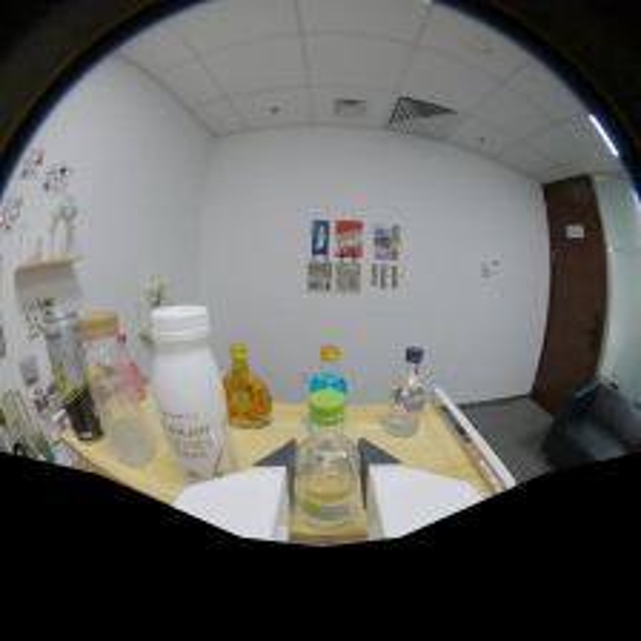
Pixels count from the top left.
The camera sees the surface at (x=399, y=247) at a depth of 1839mm.
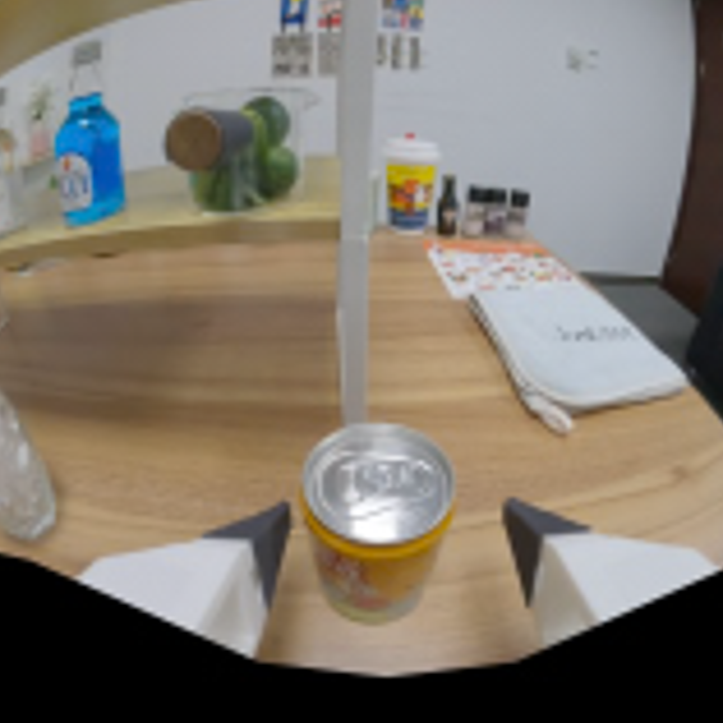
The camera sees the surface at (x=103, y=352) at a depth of 342mm.
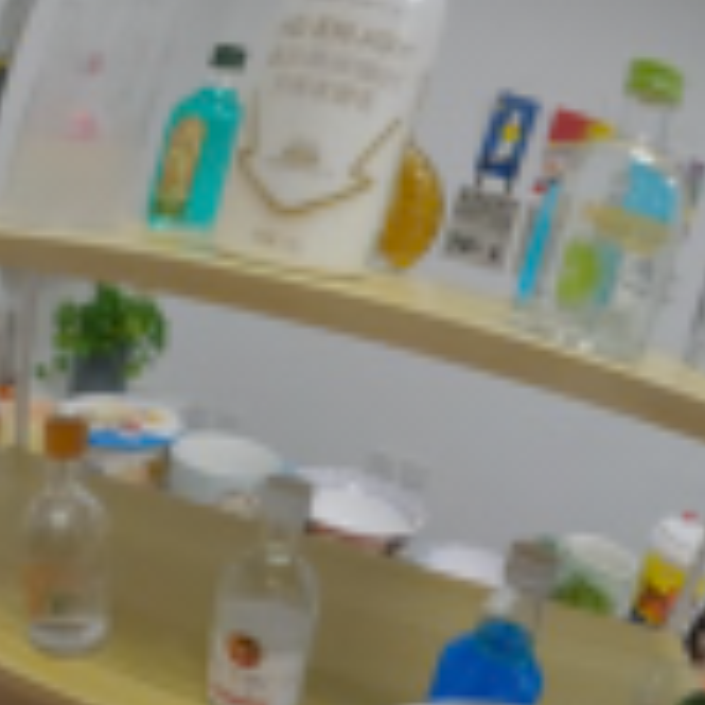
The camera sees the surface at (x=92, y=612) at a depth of 238mm.
